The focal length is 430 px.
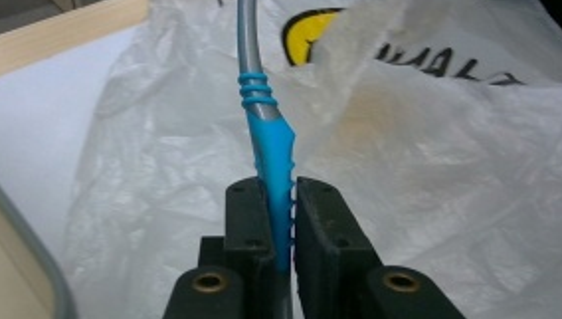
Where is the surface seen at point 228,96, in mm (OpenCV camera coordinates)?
(-45, -53, 363)

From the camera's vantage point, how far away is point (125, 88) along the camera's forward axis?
13.91 inches

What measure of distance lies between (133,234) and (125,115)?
111 millimetres

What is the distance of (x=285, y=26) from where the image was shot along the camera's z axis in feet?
1.098

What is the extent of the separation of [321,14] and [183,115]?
0.136 m

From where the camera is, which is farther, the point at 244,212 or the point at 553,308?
the point at 553,308

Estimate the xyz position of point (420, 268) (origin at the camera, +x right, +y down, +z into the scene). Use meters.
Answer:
(0.088, 0.069, 0.277)

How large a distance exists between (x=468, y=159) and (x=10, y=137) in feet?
1.150

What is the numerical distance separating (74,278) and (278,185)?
199 millimetres

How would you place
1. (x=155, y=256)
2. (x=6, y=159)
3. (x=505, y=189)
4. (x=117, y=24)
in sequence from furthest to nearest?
(x=117, y=24)
(x=505, y=189)
(x=6, y=159)
(x=155, y=256)

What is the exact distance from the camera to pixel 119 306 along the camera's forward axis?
23.1cm

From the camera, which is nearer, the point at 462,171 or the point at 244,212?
the point at 244,212

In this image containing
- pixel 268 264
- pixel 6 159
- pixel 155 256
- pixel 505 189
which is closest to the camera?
pixel 268 264

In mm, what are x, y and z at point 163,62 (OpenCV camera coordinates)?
(-101, -82, 363)

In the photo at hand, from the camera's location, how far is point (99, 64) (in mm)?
374

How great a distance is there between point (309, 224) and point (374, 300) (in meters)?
0.022

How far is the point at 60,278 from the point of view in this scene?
14.6cm

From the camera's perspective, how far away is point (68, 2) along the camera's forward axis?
164.4cm

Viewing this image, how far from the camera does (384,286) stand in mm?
69

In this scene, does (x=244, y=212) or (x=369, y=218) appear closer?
(x=244, y=212)

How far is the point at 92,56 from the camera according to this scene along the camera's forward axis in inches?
14.99

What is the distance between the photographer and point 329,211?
0.087m

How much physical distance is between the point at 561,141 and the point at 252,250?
0.390m
